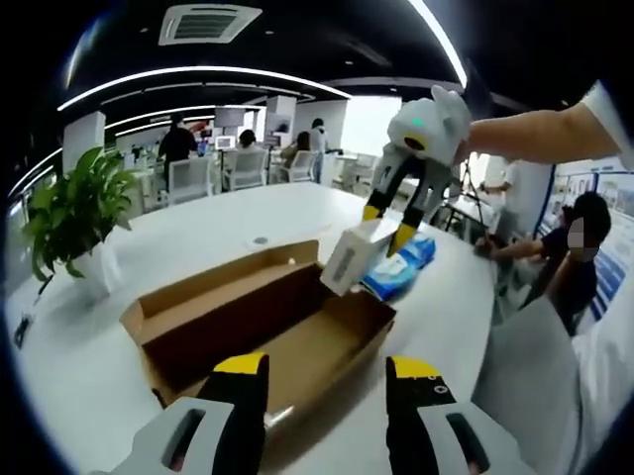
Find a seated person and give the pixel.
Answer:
[575,257]

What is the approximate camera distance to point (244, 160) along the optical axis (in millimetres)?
2206

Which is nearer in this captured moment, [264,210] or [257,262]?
[257,262]

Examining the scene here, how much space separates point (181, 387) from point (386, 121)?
5.881 m

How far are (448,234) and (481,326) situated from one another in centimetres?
56.1

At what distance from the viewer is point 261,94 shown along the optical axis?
4636mm

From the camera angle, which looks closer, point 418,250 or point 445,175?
point 445,175

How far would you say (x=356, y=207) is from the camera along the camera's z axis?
0.926m

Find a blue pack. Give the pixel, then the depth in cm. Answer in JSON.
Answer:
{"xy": [398, 267], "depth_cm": 44.6}

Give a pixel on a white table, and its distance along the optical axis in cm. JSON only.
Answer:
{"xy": [198, 223], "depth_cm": 62.7}

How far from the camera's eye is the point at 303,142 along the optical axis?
291.6 cm

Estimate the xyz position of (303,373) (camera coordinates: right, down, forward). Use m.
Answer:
(-0.033, 0.162, 0.255)

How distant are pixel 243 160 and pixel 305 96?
182.19 inches

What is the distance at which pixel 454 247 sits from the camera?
2.300 ft

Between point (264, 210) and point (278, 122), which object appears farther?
point (278, 122)

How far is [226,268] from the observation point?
0.378 meters

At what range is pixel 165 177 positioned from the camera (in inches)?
71.17

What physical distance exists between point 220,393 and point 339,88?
644.4cm

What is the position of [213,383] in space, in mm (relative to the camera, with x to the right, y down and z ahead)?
(-48, 53, 66)

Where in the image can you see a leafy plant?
(69, 213)

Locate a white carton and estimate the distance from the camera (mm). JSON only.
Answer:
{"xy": [355, 257], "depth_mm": 176}

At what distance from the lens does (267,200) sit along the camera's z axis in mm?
881
